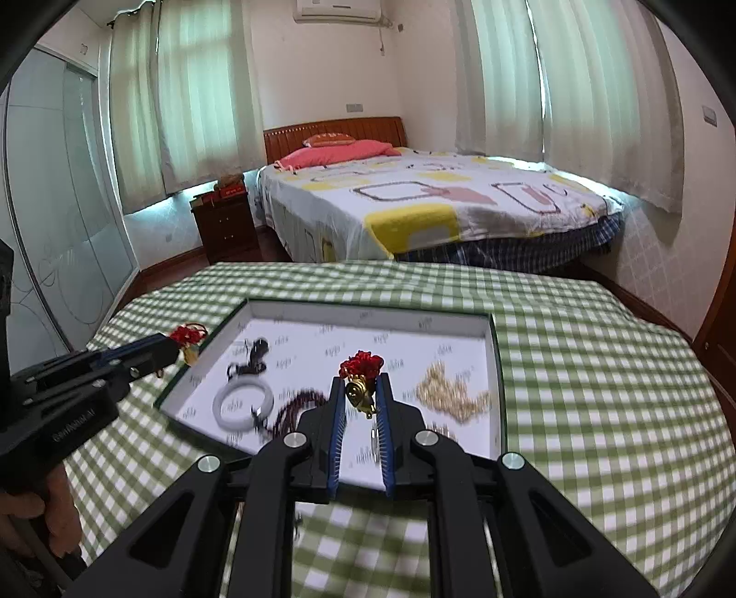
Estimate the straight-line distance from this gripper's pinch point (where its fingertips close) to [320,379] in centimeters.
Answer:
17.3

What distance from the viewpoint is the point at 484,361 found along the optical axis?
28.6 cm

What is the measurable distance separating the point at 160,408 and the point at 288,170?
6.410 feet

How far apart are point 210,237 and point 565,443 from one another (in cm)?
231.1

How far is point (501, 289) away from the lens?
43.5 centimetres

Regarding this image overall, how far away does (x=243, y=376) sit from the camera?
0.964 feet

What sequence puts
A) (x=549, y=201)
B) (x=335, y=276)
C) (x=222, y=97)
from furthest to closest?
(x=222, y=97), (x=549, y=201), (x=335, y=276)

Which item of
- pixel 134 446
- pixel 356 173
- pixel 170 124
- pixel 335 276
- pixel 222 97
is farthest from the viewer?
pixel 222 97

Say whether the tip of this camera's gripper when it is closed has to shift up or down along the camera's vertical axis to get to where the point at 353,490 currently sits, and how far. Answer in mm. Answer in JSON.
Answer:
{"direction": "down", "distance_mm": 92}

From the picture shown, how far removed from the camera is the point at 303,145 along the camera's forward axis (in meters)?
2.123

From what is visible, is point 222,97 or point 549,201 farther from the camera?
point 222,97

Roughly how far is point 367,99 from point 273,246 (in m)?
1.747

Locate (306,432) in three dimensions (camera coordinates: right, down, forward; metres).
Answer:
(-0.016, 0.036, 0.081)

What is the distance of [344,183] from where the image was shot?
89.8cm

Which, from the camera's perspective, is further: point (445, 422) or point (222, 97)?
point (222, 97)

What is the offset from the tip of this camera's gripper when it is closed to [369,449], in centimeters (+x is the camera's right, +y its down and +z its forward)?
(0.9, 7.7, 9.3)

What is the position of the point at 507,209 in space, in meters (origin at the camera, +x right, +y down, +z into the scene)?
(0.412, -0.297, 0.662)

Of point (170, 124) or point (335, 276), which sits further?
point (170, 124)

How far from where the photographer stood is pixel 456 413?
23.6 centimetres

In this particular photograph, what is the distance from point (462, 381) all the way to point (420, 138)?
8.932 ft

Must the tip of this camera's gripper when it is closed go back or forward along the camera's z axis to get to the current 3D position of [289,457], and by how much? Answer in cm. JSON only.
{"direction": "back", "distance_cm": 6.2}

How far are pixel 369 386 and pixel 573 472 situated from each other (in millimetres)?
215

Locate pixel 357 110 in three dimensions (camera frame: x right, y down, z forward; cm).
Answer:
(-1.0, -199.1, 219.5)

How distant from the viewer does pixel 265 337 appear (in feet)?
1.187

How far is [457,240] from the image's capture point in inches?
23.25

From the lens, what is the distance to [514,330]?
0.317 meters

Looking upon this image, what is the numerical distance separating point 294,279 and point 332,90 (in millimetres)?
2551
